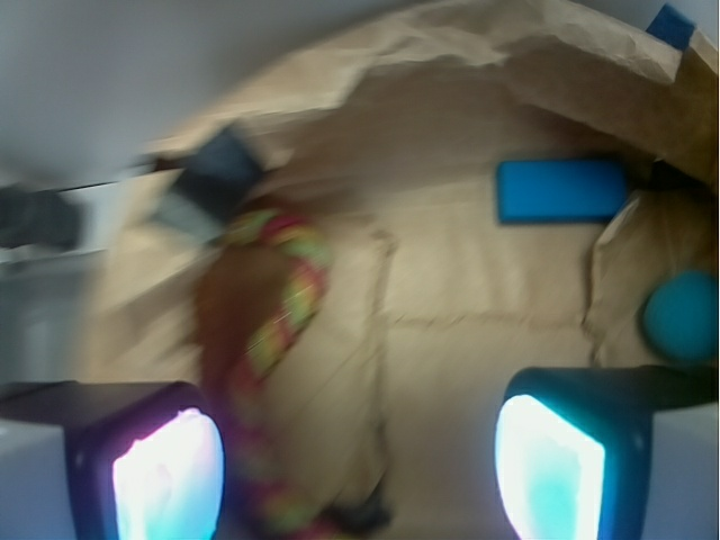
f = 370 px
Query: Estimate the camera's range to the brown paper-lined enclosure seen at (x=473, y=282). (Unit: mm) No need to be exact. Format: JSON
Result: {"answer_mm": 186}
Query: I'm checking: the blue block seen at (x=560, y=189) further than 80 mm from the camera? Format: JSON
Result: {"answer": true}
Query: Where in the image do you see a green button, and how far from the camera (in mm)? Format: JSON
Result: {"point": null, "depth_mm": null}
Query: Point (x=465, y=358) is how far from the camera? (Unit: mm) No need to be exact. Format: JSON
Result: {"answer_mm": 182}
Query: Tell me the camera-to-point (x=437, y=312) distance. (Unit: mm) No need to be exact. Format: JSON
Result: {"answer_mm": 186}
